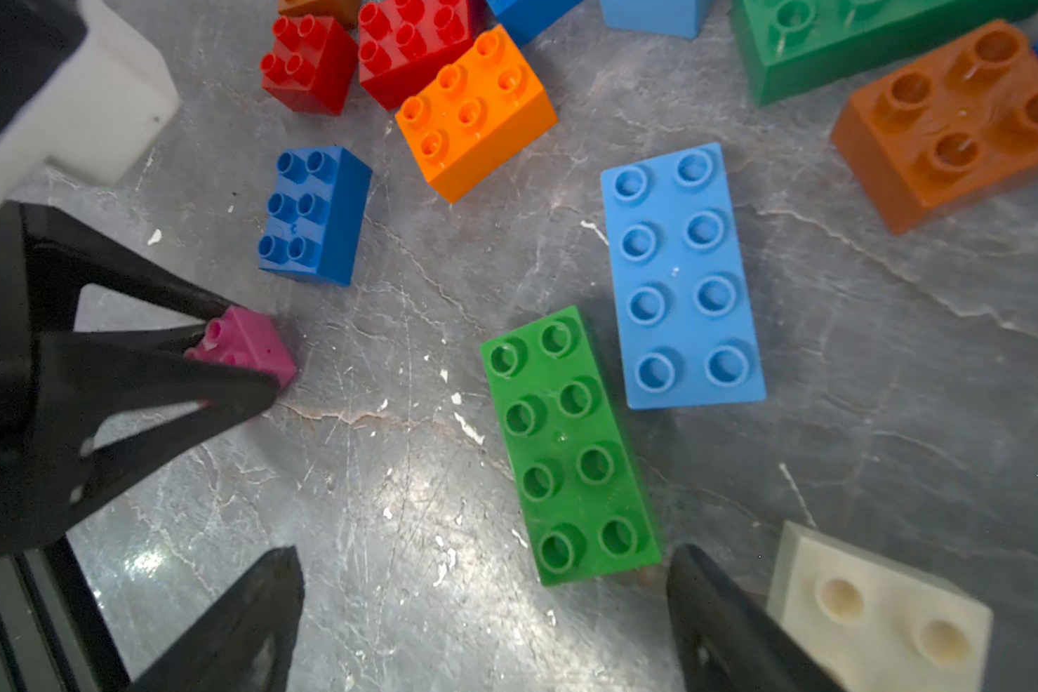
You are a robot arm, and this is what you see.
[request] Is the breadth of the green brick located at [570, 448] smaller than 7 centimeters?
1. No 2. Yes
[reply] 2
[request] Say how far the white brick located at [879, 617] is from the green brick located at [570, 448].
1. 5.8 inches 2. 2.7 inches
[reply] 2
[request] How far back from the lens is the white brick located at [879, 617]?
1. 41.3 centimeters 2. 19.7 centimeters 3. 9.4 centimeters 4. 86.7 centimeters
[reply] 3
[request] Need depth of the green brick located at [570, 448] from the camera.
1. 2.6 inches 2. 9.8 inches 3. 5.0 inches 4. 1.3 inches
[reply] 3
